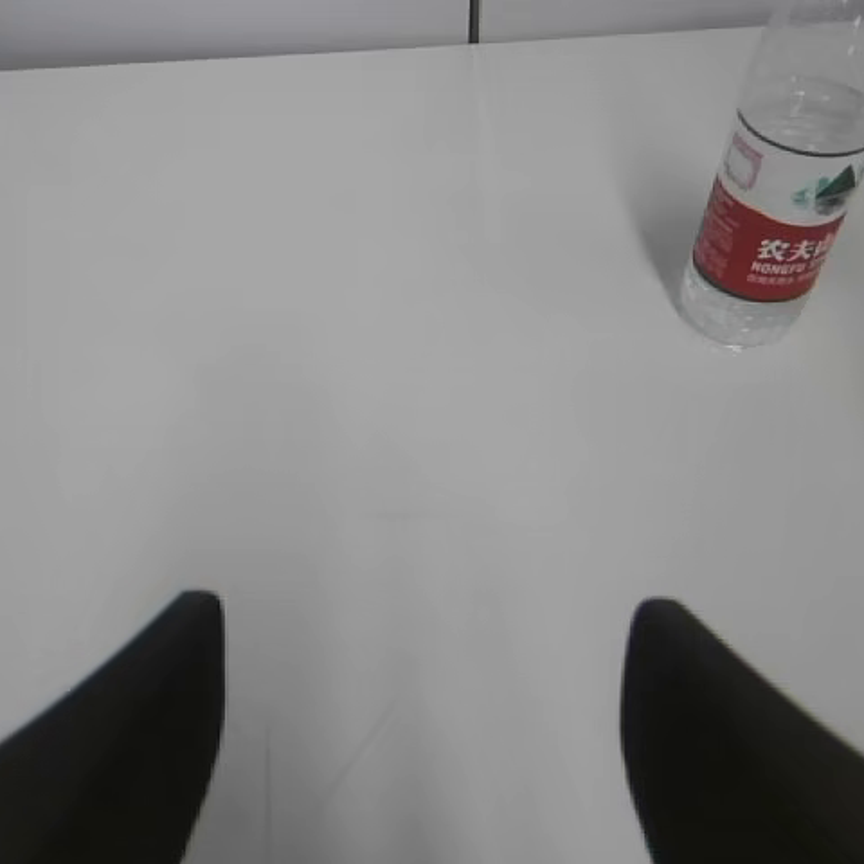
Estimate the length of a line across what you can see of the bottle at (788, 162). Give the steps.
True span ≈ 5.9 cm
Edge pixels: (728, 143), (860, 185)
Span in pixels = √((860 - 728)² + (185 - 143)²) = 139 px
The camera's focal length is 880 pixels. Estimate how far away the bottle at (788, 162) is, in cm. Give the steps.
Distance from the camera = focal length · true span / span in pixels = 880 · 5.9 / 139 = 37.4 cm
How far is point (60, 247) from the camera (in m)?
0.525
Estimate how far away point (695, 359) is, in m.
0.460
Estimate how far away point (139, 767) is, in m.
0.088
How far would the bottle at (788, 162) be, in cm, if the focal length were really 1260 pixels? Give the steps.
Distance from the camera = focal length · true span / span in pixels = 1260 · 5.9 / 139 = 53.5 cm
